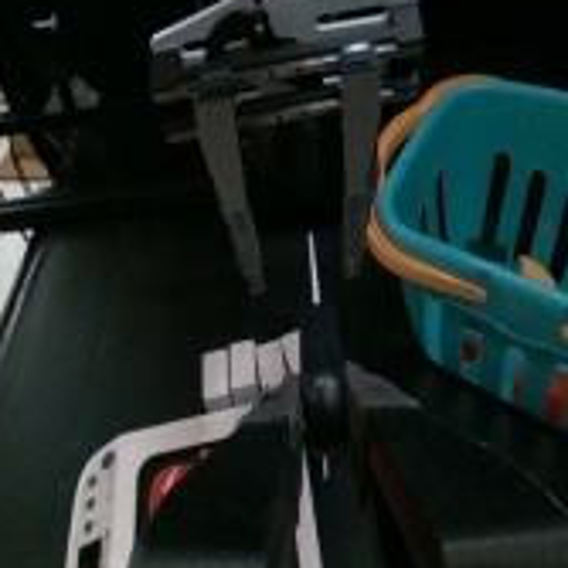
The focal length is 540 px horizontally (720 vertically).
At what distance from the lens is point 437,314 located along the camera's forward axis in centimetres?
42.3

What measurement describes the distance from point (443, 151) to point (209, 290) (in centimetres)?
25.8

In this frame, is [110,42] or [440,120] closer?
[440,120]

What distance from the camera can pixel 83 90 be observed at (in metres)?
0.798

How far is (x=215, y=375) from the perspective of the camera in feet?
1.507

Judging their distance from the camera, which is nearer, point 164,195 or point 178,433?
point 178,433

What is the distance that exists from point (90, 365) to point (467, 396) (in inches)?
14.14

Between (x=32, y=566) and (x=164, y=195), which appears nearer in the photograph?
(x=32, y=566)

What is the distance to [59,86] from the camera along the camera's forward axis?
0.787 metres

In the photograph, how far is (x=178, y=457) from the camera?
1.396 feet

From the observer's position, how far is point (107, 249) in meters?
0.634

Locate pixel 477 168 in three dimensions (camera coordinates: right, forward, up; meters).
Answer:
(0.184, 0.507, 0.082)

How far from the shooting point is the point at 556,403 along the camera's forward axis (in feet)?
1.302

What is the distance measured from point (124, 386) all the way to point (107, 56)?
41.8 cm

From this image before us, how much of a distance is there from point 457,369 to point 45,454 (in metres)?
0.367

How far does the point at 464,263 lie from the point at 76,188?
1.681ft

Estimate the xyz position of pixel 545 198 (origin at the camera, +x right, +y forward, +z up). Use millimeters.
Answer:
(239, 484, 58)

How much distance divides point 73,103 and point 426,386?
606 millimetres

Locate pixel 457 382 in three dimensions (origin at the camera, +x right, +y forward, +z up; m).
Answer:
(0.153, 0.463, -0.065)

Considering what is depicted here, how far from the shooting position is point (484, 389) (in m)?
0.446

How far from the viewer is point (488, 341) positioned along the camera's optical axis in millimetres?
402
